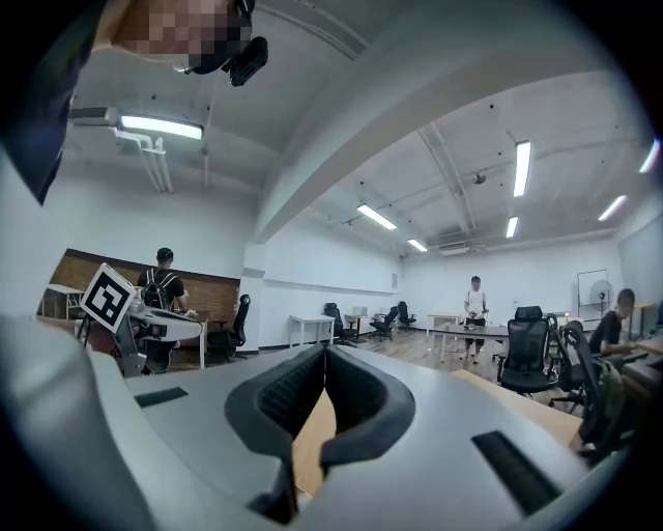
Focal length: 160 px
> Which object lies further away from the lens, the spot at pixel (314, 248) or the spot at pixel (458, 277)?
The spot at pixel (458, 277).
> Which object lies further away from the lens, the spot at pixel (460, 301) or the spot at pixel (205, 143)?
The spot at pixel (460, 301).
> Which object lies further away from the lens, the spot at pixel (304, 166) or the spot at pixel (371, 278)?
The spot at pixel (371, 278).
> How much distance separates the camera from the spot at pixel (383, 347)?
3.35 meters.
